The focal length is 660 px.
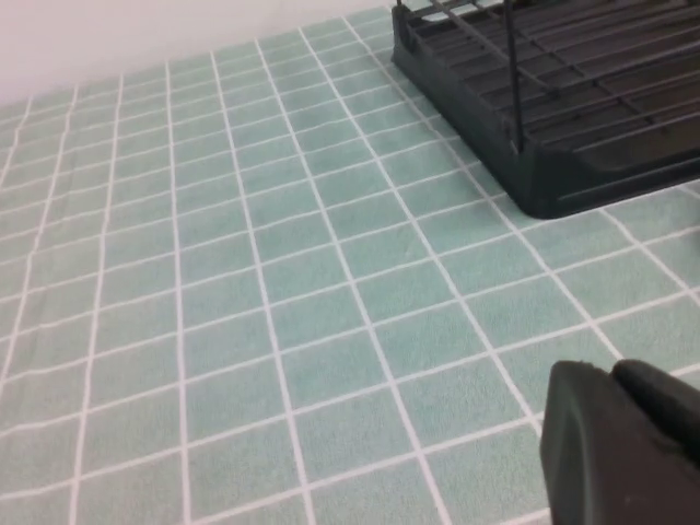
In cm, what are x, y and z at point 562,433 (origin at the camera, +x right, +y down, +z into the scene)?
(3.4, 2.5, 10.3)

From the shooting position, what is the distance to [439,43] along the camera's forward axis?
1.977 ft

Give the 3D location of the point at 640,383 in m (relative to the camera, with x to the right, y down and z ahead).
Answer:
(0.046, 0.017, 0.103)

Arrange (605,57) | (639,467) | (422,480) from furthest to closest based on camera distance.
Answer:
(605,57) → (422,480) → (639,467)

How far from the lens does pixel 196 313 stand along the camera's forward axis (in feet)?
1.273

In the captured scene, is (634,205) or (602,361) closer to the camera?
(602,361)

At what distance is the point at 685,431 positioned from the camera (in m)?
0.088

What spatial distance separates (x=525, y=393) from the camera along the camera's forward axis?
29.0 cm

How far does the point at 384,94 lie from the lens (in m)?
0.571

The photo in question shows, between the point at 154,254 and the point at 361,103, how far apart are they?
0.228 m

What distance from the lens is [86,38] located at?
2.426 feet

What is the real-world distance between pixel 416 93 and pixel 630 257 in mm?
270

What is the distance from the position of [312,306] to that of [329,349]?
3.7cm

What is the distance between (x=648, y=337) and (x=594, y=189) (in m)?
0.109

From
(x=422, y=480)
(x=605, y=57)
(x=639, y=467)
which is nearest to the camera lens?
(x=639, y=467)

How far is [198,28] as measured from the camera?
2.477 ft

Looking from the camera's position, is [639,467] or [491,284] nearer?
[639,467]

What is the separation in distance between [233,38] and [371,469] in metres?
0.619

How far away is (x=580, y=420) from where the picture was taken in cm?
9.1

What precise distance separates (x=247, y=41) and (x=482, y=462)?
2.066 ft

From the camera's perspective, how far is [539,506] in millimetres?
249

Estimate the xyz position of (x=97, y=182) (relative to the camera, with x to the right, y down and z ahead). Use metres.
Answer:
(-0.205, -0.075, 0.558)
